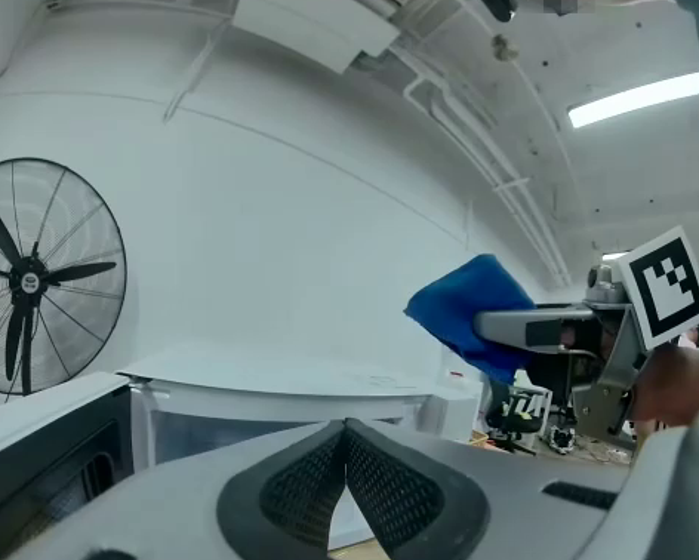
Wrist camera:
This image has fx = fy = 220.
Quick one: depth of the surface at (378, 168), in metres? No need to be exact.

1.68 m

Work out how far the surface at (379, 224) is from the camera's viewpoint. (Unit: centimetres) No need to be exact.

159 cm

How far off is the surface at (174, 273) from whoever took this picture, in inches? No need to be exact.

34 in

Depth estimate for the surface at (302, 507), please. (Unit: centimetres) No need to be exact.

6 cm

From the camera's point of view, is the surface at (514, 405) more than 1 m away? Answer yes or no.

yes

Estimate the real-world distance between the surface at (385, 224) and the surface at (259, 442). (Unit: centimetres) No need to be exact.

164 cm

